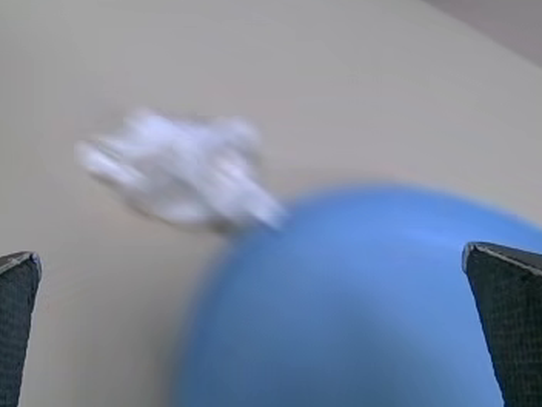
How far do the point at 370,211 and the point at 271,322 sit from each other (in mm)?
69

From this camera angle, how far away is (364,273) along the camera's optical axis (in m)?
0.23

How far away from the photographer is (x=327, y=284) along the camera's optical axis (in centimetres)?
21.9

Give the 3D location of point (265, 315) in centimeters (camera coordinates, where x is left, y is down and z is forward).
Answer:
(0.2, 3.6, 19.8)

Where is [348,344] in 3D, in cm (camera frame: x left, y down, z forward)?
(-2.5, 4.6, 20.4)

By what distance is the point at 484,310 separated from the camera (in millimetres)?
101

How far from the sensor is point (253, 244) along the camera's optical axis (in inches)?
8.56

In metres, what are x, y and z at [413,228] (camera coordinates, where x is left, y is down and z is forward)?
(-0.056, 0.010, 0.252)

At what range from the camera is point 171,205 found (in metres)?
0.23

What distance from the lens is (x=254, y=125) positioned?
0.29 metres

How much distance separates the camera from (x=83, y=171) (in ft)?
0.78

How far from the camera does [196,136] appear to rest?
248 mm

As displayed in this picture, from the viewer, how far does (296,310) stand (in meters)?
0.20

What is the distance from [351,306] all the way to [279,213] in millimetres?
44

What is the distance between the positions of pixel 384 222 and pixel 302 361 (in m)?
0.08
